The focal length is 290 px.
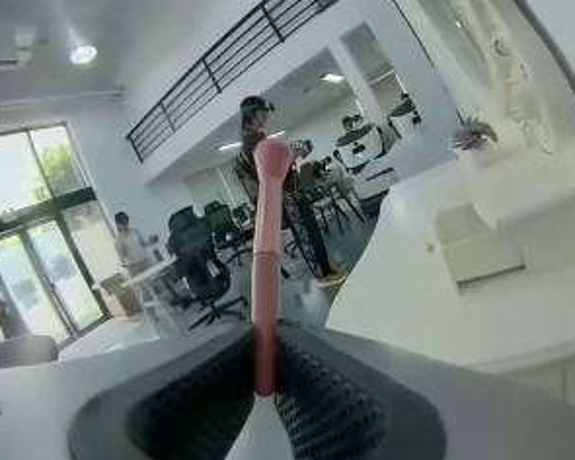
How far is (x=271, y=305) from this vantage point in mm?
109

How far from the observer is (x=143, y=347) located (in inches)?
3.29

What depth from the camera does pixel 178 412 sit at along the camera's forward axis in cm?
7.0

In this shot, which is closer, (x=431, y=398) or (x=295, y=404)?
(x=431, y=398)

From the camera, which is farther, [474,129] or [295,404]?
[474,129]

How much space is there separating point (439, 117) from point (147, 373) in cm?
205.8

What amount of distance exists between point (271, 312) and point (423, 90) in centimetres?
200.7

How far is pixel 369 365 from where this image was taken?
0.256ft

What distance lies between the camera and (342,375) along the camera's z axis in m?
0.07

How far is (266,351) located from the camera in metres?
0.11

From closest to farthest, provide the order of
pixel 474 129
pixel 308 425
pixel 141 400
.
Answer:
pixel 141 400 < pixel 308 425 < pixel 474 129

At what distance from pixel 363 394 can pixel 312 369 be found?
2.1 cm

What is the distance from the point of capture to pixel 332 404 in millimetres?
78

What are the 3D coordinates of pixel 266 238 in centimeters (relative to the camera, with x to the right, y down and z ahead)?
(-0.8, 0.4, 11.4)

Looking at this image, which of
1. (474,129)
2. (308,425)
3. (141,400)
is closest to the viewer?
(141,400)

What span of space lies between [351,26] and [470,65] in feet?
10.45

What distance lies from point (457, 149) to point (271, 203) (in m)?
0.40

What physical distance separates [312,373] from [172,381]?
4.0 centimetres

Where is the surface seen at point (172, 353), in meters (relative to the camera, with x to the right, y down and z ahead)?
(-0.032, 0.036, 0.081)

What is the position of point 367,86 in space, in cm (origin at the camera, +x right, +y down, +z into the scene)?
(101.1, -173.8, 327.9)

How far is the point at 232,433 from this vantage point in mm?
99

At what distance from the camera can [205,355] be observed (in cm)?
8.3
